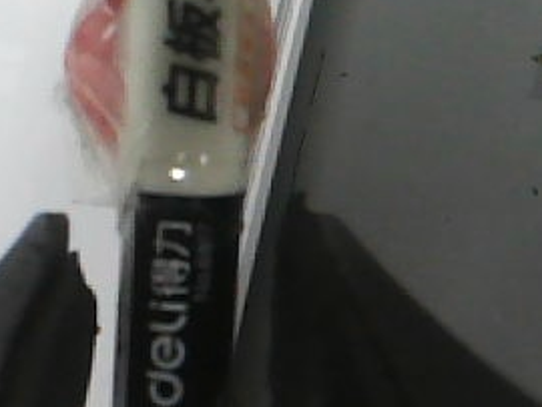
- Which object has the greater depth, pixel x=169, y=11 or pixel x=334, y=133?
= pixel x=334, y=133
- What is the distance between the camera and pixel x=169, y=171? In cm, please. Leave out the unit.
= 11.6
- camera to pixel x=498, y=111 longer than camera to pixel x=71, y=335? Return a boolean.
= true
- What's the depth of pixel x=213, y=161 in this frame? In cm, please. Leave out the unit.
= 11.7
